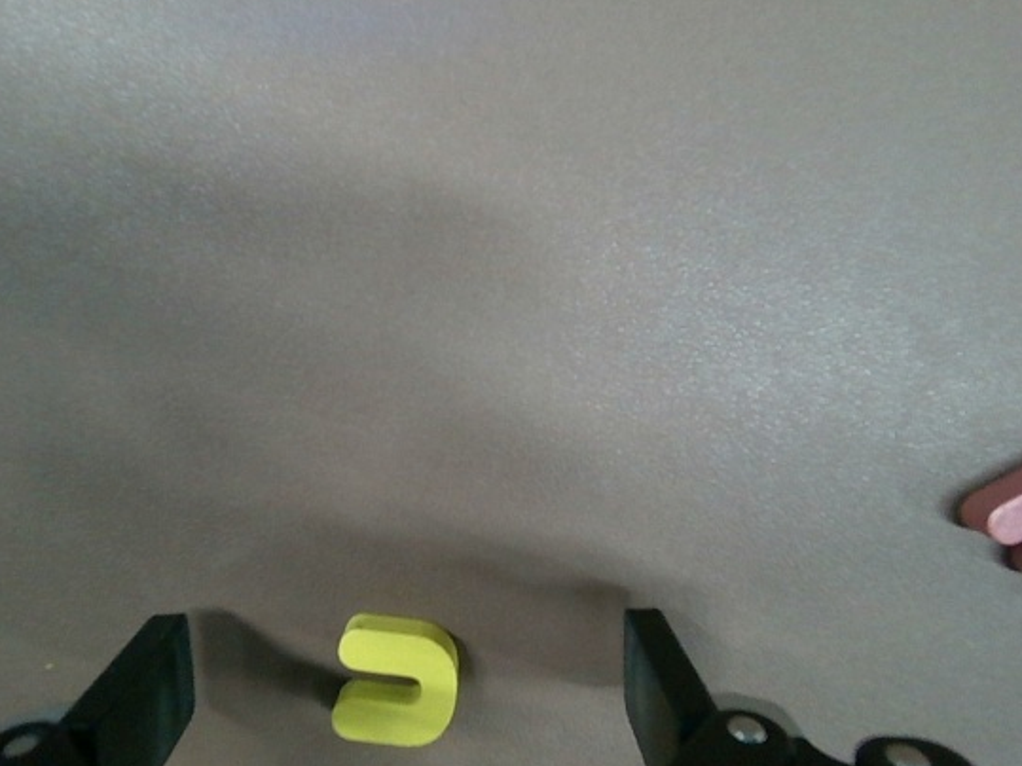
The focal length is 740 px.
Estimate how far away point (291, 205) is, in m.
0.144
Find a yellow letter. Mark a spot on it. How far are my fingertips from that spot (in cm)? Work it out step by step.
Where the fingertips would meet: at (409, 621), depth: about 16.4 cm
Yellow letter: at (380, 711), depth: about 14.4 cm
Ahead = object depth - fingertip depth = 14.4 - 16.4 = -2.0 cm
Right of the fingertips: about -0.4 cm
Down from the fingertips: about 1.1 cm
Straight-line distance = sqrt(ahead^2 + right^2 + down^2) = sqrt((-2.0)^2 + (-0.4)^2 + 1.1^2) = 2.3 cm
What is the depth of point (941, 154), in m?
0.140
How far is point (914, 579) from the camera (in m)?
0.147
